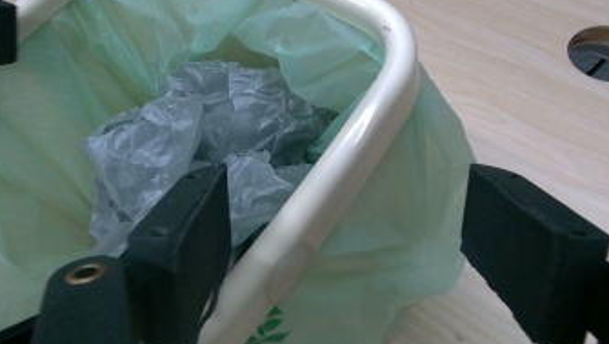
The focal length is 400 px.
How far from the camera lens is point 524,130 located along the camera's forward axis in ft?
0.82

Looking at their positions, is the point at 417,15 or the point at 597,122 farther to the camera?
the point at 417,15

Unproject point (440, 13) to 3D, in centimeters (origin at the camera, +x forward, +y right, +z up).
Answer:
(30.7, 10.8, 12.5)

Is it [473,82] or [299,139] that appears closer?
[299,139]

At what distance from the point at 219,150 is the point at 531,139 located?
197mm

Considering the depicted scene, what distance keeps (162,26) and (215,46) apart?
31mm

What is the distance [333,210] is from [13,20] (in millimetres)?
134

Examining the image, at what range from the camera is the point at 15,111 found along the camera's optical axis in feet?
0.59

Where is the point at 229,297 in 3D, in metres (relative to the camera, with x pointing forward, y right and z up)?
(0.089, -0.017, -0.028)

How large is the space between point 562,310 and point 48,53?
0.21 m

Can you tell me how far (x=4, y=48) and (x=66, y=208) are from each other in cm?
8.8

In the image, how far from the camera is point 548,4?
0.953ft

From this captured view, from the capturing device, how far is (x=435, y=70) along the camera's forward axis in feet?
0.93

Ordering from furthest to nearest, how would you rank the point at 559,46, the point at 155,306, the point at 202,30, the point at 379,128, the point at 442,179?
the point at 559,46, the point at 202,30, the point at 442,179, the point at 379,128, the point at 155,306

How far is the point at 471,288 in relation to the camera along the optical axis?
0.22 metres

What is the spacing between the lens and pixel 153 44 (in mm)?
196

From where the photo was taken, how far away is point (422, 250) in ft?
0.53

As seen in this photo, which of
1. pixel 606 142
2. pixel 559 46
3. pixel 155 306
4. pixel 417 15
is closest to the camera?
pixel 155 306

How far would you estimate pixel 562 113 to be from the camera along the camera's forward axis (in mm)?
251

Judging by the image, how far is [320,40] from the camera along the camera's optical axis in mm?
153

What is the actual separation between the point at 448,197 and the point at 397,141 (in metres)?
0.05

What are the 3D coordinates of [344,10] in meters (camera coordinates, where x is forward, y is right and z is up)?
(0.137, 0.014, 0.057)

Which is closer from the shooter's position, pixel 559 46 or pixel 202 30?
pixel 202 30
